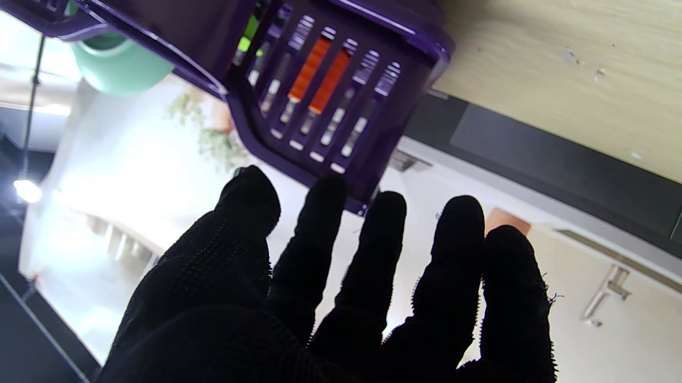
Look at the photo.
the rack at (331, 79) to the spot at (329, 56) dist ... 1.8 centimetres
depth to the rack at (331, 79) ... 24.2 centimetres
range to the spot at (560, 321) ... 49.5 centimetres
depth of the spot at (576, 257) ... 48.9 centimetres
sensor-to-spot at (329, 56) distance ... 23.8 centimetres
